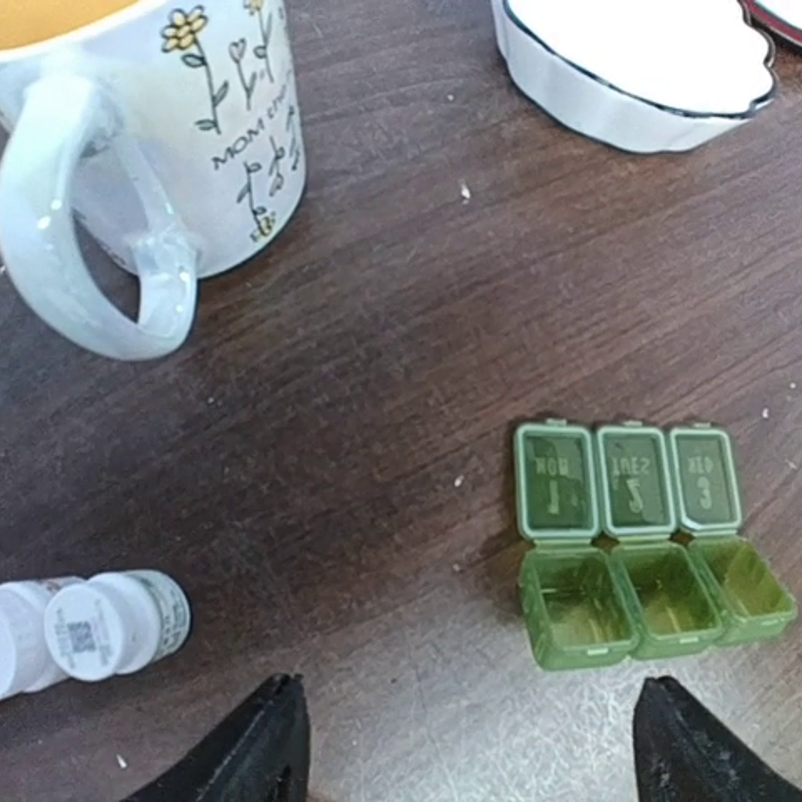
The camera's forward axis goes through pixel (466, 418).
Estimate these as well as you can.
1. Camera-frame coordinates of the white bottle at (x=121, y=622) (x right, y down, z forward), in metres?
(-0.088, 0.052, 0.117)
